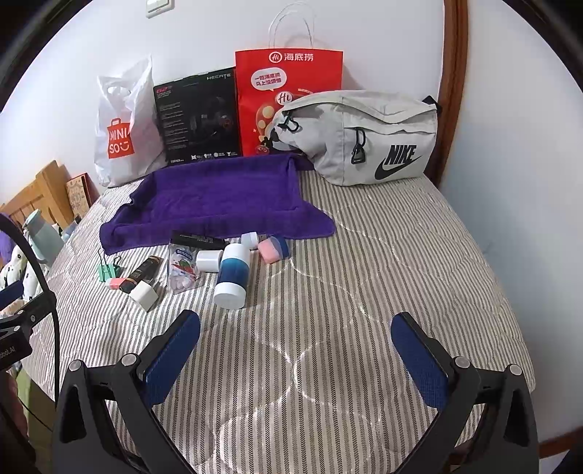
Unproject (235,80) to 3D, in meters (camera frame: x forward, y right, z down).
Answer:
(0.379, -0.132, -0.366)

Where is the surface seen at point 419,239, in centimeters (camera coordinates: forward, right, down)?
(32.5, 20.0, -1.3)

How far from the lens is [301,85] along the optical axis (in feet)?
1.259

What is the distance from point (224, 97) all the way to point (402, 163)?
1.364ft

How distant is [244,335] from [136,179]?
0.545 meters

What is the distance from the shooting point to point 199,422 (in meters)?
0.152

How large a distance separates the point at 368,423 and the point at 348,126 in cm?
41.9

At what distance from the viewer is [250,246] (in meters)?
0.298

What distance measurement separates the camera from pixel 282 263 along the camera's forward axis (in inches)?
11.56

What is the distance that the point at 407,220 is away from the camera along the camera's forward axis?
1.175 feet

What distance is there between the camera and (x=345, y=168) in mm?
387

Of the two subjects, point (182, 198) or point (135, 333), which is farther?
point (182, 198)

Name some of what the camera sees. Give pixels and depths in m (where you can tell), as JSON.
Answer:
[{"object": "clear pill bottle", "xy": [182, 268]}, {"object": "purple towel", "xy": [218, 201], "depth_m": 0.386}, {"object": "green binder clip", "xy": [109, 272], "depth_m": 0.260}, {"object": "grey Nike pouch", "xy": [364, 138], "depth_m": 0.340}, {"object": "white charger cube", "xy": [144, 294], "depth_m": 0.227}]

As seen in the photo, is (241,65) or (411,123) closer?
(241,65)

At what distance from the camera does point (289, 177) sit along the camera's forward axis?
41.0cm

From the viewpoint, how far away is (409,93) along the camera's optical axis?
0.463 m

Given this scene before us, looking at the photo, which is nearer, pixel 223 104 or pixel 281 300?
pixel 281 300

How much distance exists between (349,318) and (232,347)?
0.430 ft
